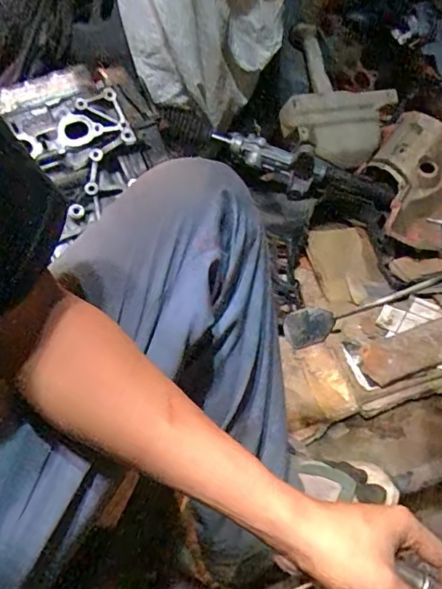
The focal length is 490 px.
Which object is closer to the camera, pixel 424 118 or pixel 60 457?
pixel 60 457

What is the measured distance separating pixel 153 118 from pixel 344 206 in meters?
0.482

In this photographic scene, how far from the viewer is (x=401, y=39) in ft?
3.463

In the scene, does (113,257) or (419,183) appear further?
(419,183)

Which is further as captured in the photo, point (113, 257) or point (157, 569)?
point (157, 569)

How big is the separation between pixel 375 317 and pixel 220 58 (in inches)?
24.93

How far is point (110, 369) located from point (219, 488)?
0.386 ft

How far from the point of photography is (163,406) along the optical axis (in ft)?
1.210

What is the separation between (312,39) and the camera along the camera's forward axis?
3.533ft

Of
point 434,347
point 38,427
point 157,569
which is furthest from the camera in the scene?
point 434,347

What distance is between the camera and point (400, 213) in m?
1.061

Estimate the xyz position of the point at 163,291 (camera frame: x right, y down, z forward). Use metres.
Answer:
(-0.050, -0.003, 0.429)

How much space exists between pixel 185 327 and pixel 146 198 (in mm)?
122

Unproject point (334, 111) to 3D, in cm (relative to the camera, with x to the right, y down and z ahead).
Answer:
(25.1, -40.3, 105.2)

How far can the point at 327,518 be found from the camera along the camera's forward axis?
342 mm

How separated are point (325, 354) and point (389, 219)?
0.370 meters

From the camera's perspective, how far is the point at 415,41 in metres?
1.036

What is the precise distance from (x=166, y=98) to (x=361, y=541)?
923 mm

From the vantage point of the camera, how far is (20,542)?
0.378 m

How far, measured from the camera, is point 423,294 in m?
0.991

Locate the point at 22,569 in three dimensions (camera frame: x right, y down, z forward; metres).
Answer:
(-0.145, 0.202, 0.372)

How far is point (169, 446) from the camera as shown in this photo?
36.4 centimetres

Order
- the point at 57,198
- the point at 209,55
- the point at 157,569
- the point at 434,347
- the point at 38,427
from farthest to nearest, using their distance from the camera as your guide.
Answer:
the point at 209,55 → the point at 434,347 → the point at 157,569 → the point at 38,427 → the point at 57,198
